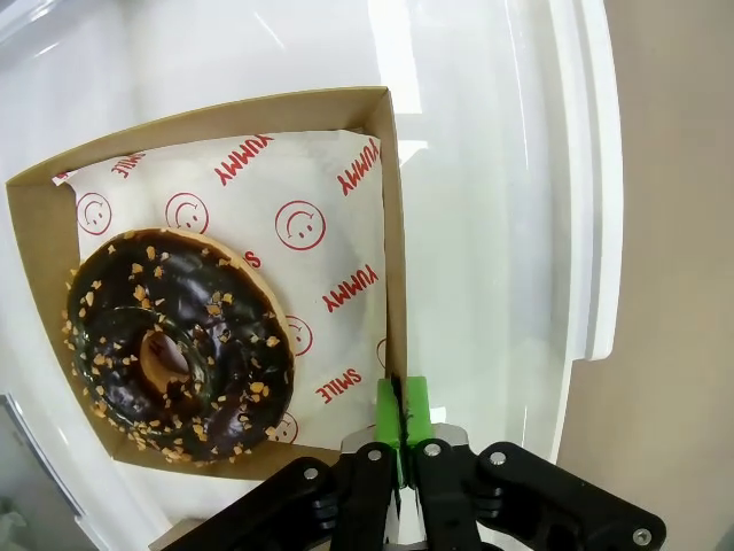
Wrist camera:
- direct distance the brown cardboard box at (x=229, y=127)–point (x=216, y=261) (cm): 5
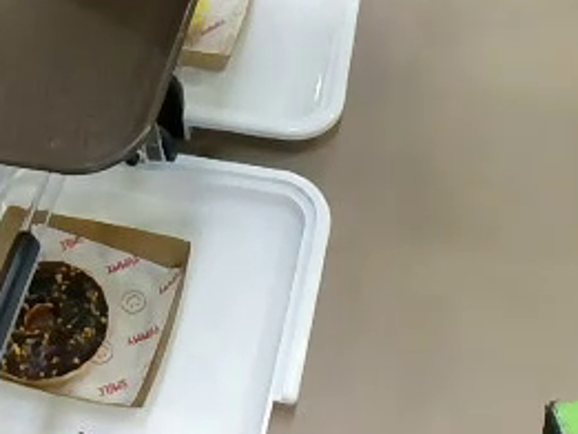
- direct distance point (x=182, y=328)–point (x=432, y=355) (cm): 18
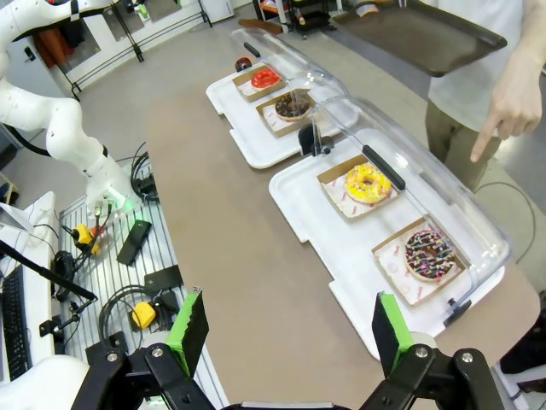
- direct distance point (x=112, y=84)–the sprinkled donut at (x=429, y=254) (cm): 391
